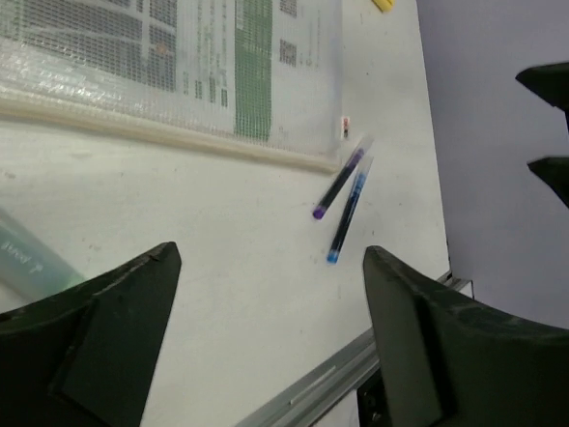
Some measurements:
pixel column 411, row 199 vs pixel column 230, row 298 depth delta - 10 in
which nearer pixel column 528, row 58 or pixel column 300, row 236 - pixel column 300, row 236
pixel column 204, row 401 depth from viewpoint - 11 in
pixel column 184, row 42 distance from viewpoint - 11 in
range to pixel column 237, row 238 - 12 in
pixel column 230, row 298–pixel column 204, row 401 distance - 3 in
